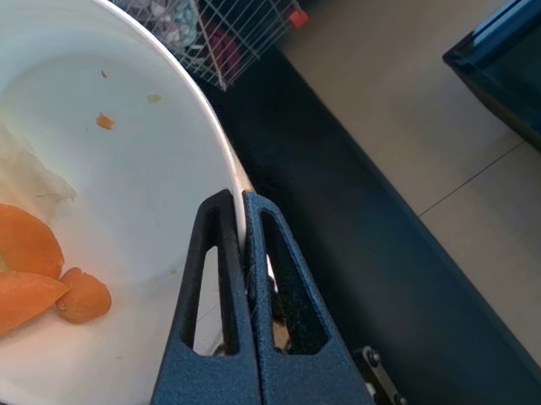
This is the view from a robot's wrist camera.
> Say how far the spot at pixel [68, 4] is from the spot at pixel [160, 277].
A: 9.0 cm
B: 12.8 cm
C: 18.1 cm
A
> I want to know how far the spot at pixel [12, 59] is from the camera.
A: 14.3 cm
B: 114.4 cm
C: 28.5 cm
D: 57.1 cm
A
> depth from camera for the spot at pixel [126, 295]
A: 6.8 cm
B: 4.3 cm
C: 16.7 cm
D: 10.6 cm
C
